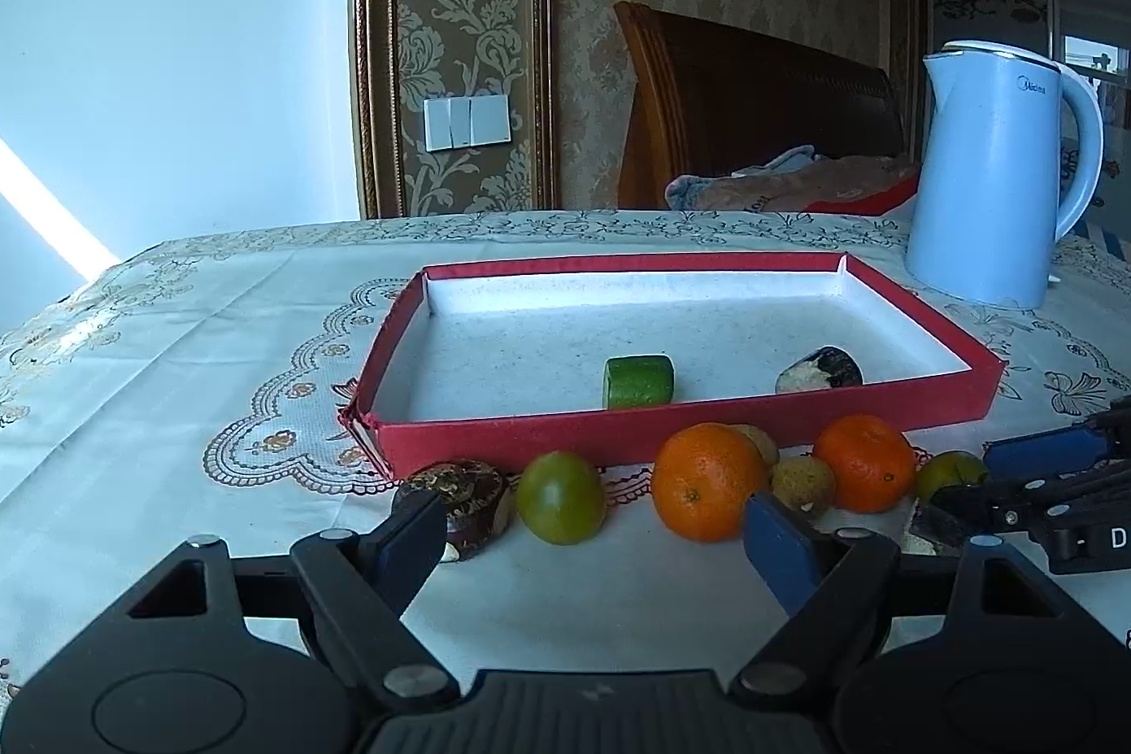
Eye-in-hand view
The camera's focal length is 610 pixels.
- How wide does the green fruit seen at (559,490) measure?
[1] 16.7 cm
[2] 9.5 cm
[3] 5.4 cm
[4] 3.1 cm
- [4]
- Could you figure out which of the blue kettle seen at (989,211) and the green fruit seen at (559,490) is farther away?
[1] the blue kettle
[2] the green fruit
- [1]
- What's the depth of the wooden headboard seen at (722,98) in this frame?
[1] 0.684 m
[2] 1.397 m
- [2]
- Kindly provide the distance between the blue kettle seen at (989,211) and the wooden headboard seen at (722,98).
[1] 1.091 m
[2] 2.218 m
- [1]
